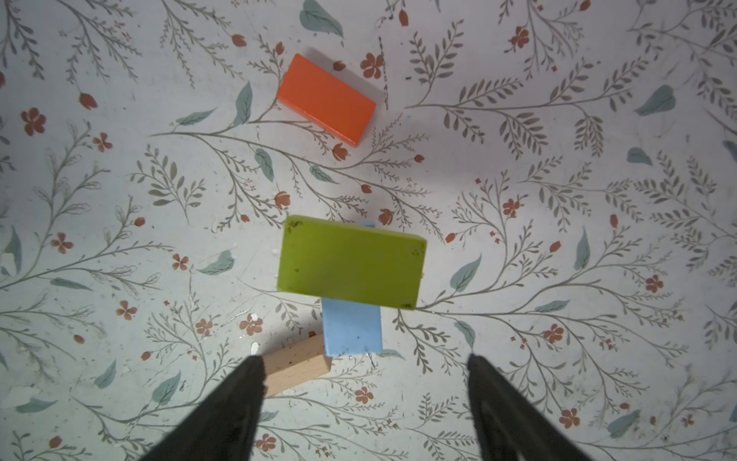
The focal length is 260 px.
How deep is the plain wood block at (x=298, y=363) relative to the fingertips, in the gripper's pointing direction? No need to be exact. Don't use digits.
Five centimetres.
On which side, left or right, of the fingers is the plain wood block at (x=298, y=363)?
Left.
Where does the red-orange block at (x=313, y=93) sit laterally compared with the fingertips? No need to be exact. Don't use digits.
Three centimetres left.
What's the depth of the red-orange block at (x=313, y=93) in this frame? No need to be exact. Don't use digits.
Seventeen centimetres.
